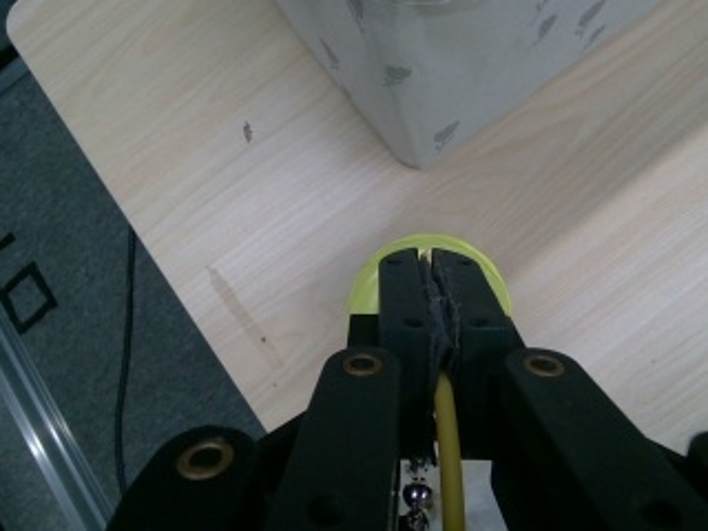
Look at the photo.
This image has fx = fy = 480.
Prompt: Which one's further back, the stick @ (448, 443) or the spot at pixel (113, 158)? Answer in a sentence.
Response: Ranking the stick @ (448, 443) and the spot at pixel (113, 158) by depth, the farther comes out as the spot at pixel (113, 158).

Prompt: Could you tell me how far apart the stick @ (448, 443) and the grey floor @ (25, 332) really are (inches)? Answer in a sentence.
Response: In the real scene, the stick @ (448, 443) and the grey floor @ (25, 332) are separated by 49.6 in, point to point.

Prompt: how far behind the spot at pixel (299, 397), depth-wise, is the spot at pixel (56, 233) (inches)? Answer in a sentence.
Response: Seen from the camera, the spot at pixel (56, 233) lies further off than the spot at pixel (299, 397) by about 30.5 in.

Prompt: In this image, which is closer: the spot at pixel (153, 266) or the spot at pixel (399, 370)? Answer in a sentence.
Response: Comparing the spot at pixel (153, 266) with the spot at pixel (399, 370), the nearer to the camera is the spot at pixel (399, 370).

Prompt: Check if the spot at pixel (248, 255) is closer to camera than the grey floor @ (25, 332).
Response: Yes

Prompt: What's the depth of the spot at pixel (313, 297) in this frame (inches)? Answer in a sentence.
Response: Looking through the camera, the spot at pixel (313, 297) is about 13.4 in away.

